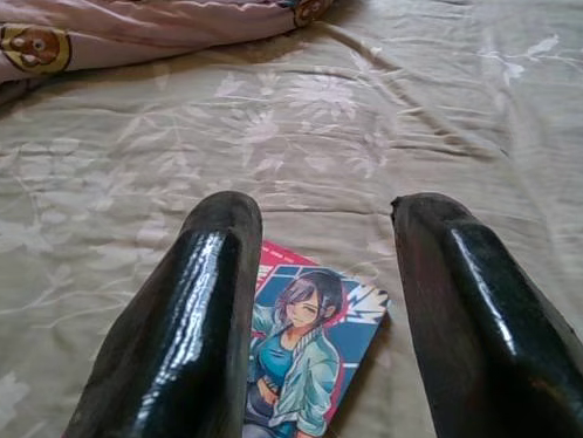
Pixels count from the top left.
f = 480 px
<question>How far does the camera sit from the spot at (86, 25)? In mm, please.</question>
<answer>Approx. 538 mm.</answer>
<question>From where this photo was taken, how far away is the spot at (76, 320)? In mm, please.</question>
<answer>Approx. 363 mm.</answer>
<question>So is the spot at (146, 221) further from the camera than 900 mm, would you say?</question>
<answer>No.</answer>
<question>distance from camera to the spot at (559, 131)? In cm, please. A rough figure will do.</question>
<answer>Approx. 48 cm.</answer>
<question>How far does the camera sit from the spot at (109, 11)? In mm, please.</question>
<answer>Approx. 542 mm.</answer>
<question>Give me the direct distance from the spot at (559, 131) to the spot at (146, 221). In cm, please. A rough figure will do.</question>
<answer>Approx. 44 cm.</answer>
